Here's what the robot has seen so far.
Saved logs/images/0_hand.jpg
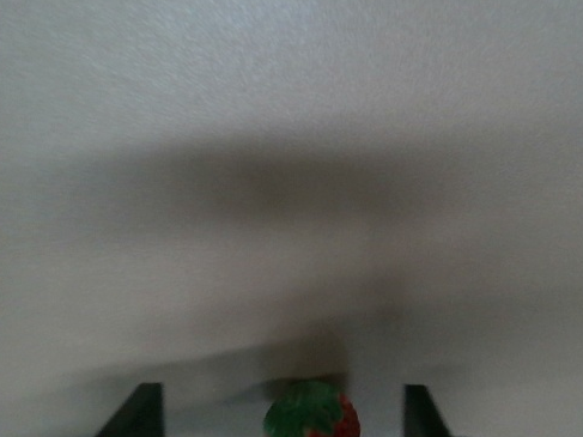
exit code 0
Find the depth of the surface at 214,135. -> I'd estimate 14.2 cm.
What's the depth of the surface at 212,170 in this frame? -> Depth: 14.4 cm.
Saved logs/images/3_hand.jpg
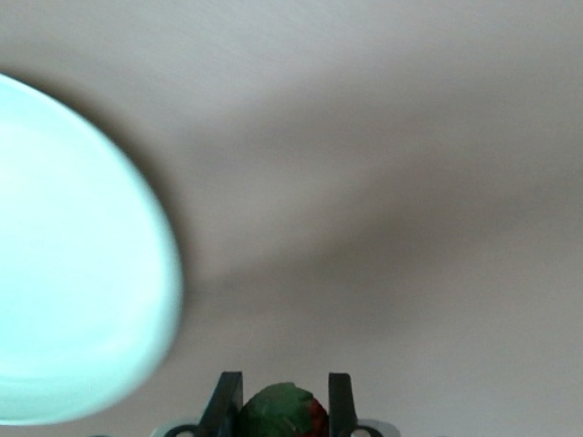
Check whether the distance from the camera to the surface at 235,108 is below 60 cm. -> Yes
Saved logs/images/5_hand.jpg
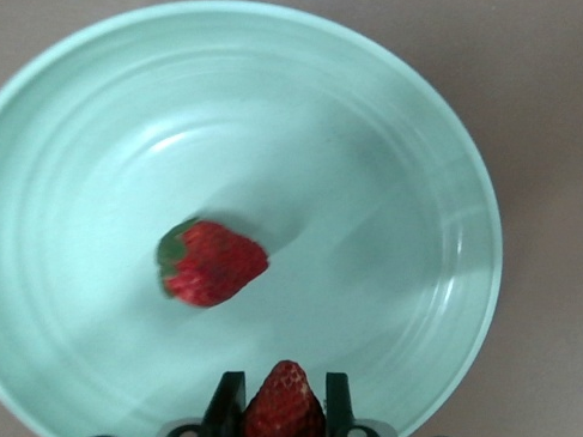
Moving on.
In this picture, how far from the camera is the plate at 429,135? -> About 16.2 cm from the camera.
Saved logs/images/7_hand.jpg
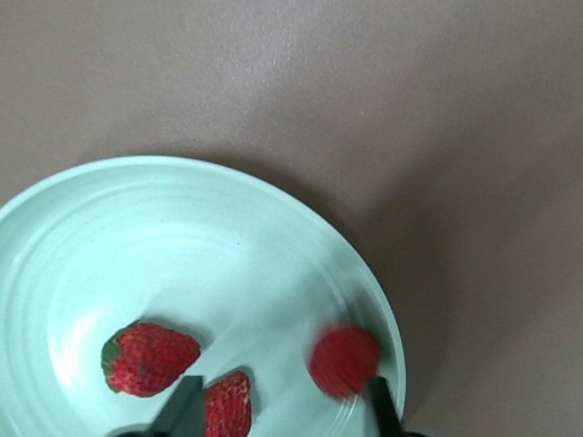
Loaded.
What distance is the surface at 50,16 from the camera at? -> I'd say 19.2 cm.
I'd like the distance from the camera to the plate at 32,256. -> It's about 20.7 cm away.
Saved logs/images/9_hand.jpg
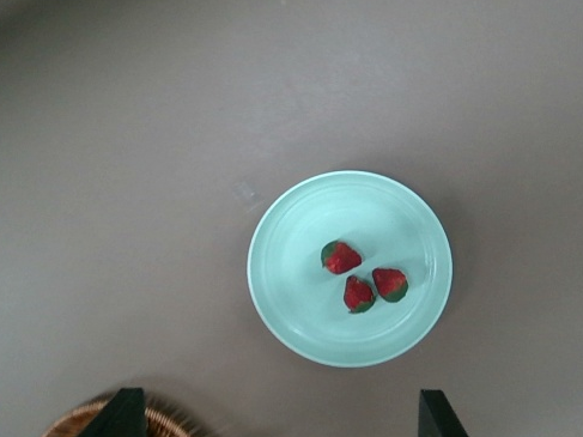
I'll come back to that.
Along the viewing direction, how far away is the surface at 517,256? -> 45.0 cm, roughly.
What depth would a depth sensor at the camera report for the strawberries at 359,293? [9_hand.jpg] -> Looks like 43.8 cm.
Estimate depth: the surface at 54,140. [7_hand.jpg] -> The depth is 20.4 cm.
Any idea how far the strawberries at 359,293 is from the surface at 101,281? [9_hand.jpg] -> About 27.5 cm.
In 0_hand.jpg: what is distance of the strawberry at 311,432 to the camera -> About 13.7 cm.
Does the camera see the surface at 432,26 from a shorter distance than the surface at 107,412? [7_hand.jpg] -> Yes
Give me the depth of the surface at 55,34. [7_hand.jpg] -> Looks like 19.3 cm.
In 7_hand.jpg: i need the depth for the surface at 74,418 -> It's roughly 23.0 cm from the lens.
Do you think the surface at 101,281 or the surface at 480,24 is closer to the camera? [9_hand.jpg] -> The surface at 480,24 is nearer.
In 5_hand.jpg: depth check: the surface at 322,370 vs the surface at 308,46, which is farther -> Farther: the surface at 322,370
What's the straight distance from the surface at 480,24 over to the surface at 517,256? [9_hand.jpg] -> About 22.5 cm apart.
